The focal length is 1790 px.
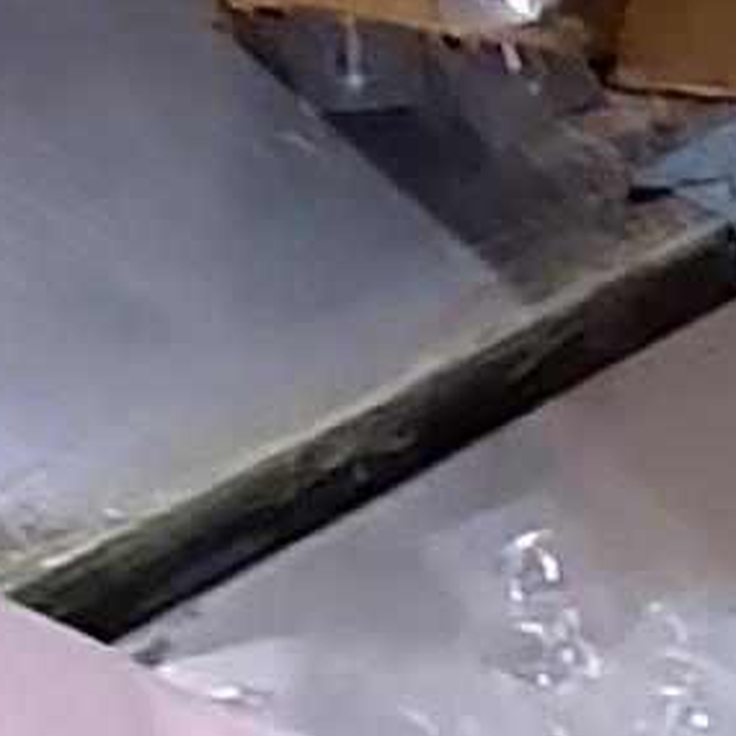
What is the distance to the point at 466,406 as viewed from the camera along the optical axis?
694 mm

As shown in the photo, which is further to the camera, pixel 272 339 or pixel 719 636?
pixel 272 339

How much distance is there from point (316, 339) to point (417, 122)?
0.131 m

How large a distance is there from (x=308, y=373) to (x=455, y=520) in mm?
77

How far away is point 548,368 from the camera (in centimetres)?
70.1

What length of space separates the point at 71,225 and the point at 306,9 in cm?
15.2

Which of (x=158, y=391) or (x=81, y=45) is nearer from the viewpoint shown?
(x=158, y=391)

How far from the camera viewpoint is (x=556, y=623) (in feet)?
2.052

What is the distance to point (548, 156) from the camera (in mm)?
752

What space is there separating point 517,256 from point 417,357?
0.216ft

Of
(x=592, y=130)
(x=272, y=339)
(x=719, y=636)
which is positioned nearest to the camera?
(x=719, y=636)

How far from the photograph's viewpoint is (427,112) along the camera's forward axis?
768mm

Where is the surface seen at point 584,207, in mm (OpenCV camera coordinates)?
(88, -65, 726)

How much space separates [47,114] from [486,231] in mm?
198

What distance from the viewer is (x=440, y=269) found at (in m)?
0.707

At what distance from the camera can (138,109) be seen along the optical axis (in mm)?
763

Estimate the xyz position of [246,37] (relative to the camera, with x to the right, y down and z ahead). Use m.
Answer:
(-0.054, -0.146, 0.787)

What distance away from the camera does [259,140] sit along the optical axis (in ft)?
2.480

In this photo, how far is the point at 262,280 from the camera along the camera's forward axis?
0.706 meters

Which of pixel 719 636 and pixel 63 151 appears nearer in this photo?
pixel 719 636

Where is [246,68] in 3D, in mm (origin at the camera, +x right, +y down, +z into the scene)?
(-53, -130, 777)

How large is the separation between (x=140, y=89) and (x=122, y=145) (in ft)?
0.105

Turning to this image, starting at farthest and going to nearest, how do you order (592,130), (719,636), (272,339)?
(592,130) → (272,339) → (719,636)
